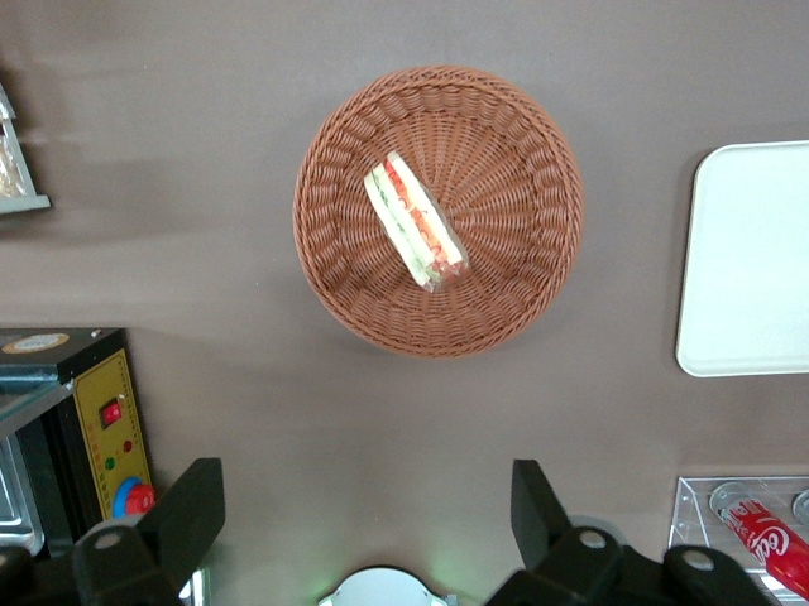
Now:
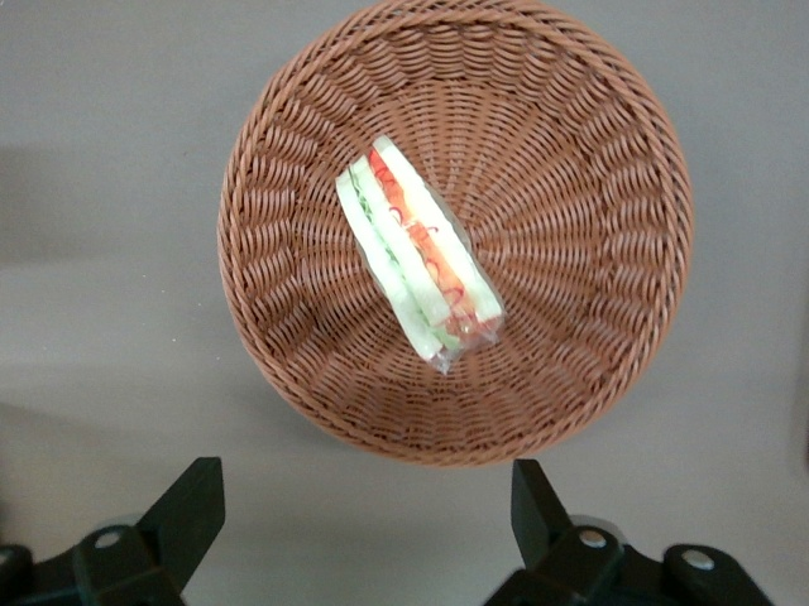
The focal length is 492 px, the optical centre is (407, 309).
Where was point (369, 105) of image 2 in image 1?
[383, 129]
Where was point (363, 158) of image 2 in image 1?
[381, 165]
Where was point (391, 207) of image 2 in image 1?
[399, 198]
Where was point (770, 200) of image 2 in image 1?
[644, 185]
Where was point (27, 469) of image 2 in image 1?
[161, 371]
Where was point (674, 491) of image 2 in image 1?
[587, 377]
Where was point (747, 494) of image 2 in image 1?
[635, 378]
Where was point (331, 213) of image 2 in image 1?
[360, 199]
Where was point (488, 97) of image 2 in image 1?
[459, 123]
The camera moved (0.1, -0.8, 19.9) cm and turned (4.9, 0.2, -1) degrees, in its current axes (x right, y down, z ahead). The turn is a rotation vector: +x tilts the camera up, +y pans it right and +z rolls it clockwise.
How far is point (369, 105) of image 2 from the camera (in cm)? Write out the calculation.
In image 1: (383, 129)
Lens distortion: small
Without the rotation = (383, 129) rotated by (-4.9, -0.2, 1) degrees = (385, 175)
Disparity in y = 175 - 105 = 70 px
Pixels from centre = 175 - 309 = -134 px
Depth = (focal length × move down - pixels from centre × move ahead) / disparity = (492 × (-0.8) - (-134) × 19.9) / 70 = (-393.6 - (-2666.6)) / 70 = 2273 / 70 = 32.5 cm
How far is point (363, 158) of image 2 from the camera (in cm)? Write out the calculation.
In image 1: (381, 165)
Lens distortion: small
Without the rotation = (381, 165) rotated by (-4.9, -0.2, 1) degrees = (382, 209)
Disparity in y = 209 - 158 = 51 px
Pixels from centre = 209 - 309 = -100 px
Depth = (focal length × move down - pixels from centre × move ahead) / disparity = (492 × (-0.8) - (-100) × 19.9) / 51 = (-393.6 - (-1990)) / 51 = 1596.4 / 51 = 31.3 cm
